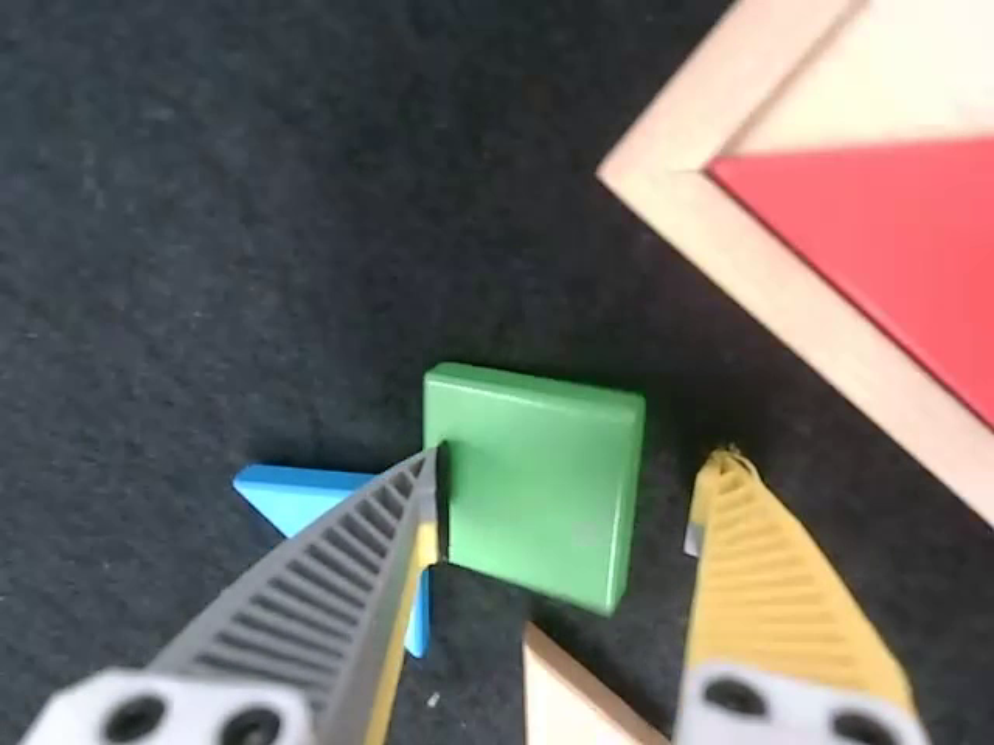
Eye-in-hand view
(1) Answer right or left: where is the tan triangle located at (570, 706) relative to the red triangle located at (892, 221) in the photo? Format: JSON
Solution: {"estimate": "left"}
(2) Does the green square span more than 71 mm in width? Format: JSON
Solution: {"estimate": false}
(3) hey, in this photo is the tan triangle located at (570, 706) on the left or right side of the blue triangle located at (291, 497)? Format: JSON
Solution: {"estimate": "right"}
(4) Seen from the wrist camera, is moving the blue triangle located at (291, 497) toward the green square a move to the right or to the left? Format: JSON
Solution: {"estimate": "right"}
(5) Relative to where the blue triangle located at (291, 497) is in the frame, is the tan triangle located at (570, 706) up or down? Format: JSON
Solution: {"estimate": "down"}
